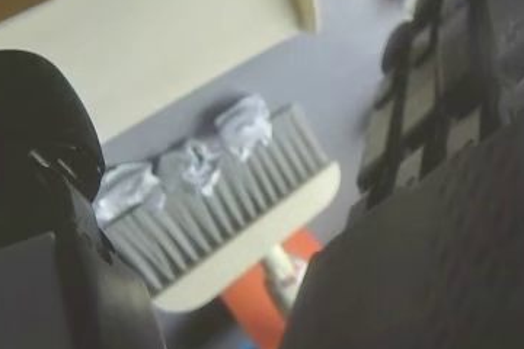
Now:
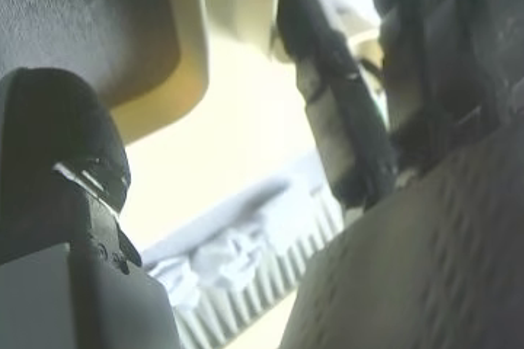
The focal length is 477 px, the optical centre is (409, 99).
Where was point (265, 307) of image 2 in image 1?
[244, 216]
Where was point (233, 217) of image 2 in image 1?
[192, 128]
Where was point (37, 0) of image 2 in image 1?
out of view
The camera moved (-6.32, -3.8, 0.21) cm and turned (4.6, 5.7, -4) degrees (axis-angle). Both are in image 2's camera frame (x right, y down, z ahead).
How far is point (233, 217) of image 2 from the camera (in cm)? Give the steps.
Match in image 1: (192, 128)
Lens distortion: small
With the camera's turn undone = (192, 128) rotated by (-4.6, -5.7, 4) degrees = (127, 151)
Parallax in x = 127 - 233 = -106 px
Pixels from centre = 127 - 409 = -282 px
Depth = (focal length * move right - pixels from centre * move ahead) / parallax = (477 * (-6.32) - (-282) * 0.21) / (-106) = (-3014.64 - (-59.22)) / (-106) = -2955.42 / (-106) = 27.9 cm
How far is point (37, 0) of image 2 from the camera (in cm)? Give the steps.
Match in image 1: out of view, so can't triangulate
Depth by eye ≈ 11.9 cm
